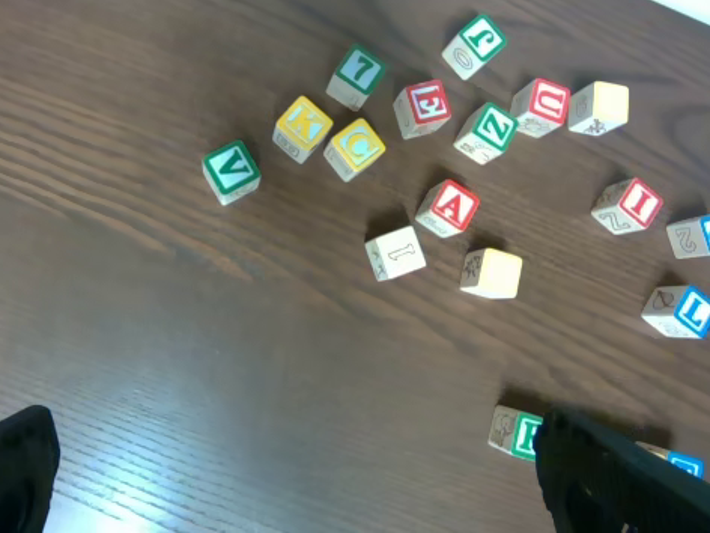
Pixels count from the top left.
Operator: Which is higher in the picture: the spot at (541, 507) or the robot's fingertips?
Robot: the robot's fingertips
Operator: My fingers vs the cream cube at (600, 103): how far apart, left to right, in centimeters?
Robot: right 24.0 cm
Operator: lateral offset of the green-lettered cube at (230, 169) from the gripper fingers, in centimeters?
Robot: left 4.1 cm
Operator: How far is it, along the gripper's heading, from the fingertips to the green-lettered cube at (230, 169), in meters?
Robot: about 0.254 m
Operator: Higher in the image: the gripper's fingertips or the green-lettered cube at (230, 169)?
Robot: the green-lettered cube at (230, 169)
